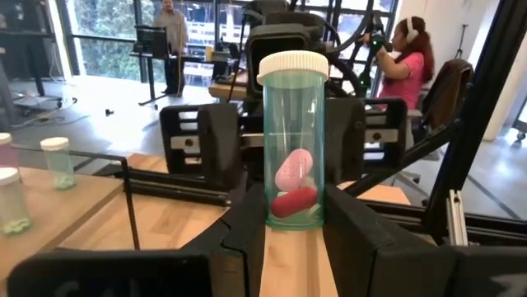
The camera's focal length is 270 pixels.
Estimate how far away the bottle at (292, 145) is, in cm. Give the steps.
Actual size ≈ 6.4 cm
Edges: (292, 51), (292, 229)
Apparent size = 229 - 51 = 178 px
Depth = focal length · actual size / apparent size = 270 · 6.4 / 178 = 9.7 cm
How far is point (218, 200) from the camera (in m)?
0.573
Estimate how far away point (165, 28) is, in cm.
392.4
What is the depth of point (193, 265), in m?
0.036
